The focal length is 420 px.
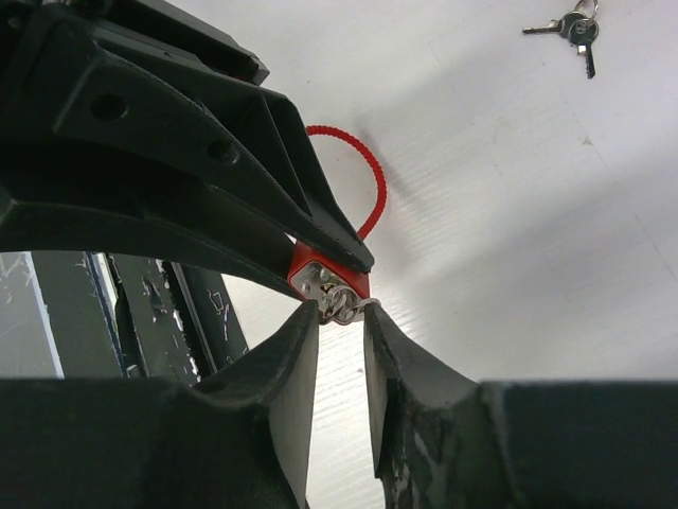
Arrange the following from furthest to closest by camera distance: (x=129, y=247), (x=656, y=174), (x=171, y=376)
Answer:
(x=171, y=376), (x=656, y=174), (x=129, y=247)

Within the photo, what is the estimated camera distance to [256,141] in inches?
6.04

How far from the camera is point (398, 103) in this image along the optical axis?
10.11 inches

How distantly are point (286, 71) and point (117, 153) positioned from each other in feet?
0.629

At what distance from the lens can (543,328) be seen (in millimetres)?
221

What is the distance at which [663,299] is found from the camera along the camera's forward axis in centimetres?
20.4

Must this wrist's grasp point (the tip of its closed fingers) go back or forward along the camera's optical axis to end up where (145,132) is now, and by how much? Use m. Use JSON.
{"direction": "back", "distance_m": 0.047}

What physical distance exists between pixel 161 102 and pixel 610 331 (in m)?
0.226

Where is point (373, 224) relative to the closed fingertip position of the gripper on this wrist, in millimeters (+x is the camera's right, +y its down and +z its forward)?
(19, -39, 97)

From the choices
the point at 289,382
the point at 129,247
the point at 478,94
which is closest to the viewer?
the point at 289,382

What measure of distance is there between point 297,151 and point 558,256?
15.0 centimetres

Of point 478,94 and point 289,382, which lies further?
point 478,94

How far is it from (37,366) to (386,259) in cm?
30.3

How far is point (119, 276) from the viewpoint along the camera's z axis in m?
0.321

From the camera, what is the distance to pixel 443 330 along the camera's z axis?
23.9cm

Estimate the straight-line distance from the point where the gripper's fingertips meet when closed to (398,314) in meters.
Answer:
0.105

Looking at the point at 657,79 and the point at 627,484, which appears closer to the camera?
the point at 627,484

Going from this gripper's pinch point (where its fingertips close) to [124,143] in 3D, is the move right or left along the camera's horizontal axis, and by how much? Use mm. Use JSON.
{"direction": "left", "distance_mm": 53}

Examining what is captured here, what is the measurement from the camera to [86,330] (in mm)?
322

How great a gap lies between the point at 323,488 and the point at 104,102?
24.5 centimetres

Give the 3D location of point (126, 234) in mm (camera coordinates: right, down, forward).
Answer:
(-66, -7, 126)

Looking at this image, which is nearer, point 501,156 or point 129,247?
point 129,247

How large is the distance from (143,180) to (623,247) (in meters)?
0.224

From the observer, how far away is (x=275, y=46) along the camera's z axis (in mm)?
289

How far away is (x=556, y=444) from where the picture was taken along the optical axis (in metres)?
0.031

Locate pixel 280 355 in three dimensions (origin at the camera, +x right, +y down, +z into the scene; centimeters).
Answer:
(-1.4, 2.2, 9.3)

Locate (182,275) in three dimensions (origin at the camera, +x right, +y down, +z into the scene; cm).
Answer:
(-12.4, 1.2, 32.2)
